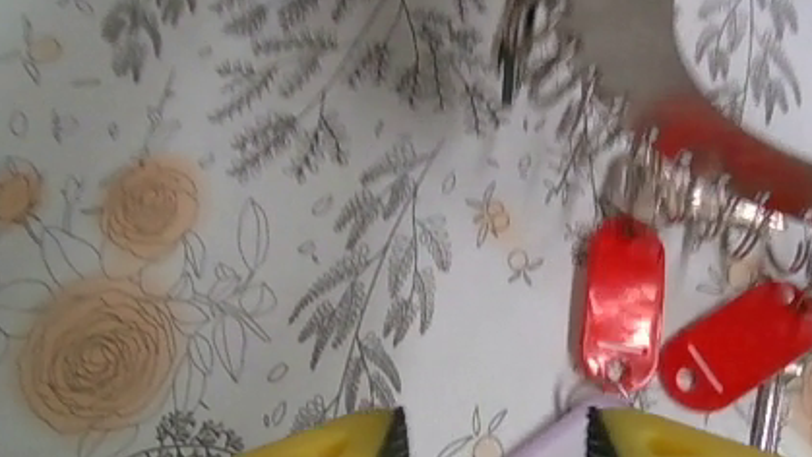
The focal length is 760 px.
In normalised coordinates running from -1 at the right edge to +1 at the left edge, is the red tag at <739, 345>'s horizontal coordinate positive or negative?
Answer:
negative
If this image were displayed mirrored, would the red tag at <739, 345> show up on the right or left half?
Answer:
left
